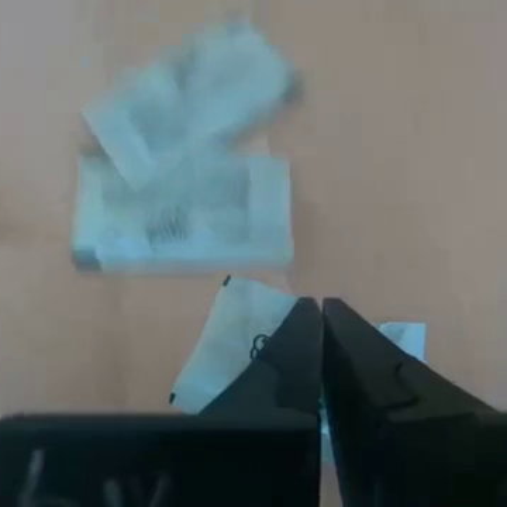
Q: The length of the paper at (213, 89) is what? I need it in millimeters. No need to be exact. Just the number.
A: 62
Q: What depth would a depth sensor at the camera report for the paper at (213, 89)? I need it in millimeters. No need to be exact. Just the number.
A: 141
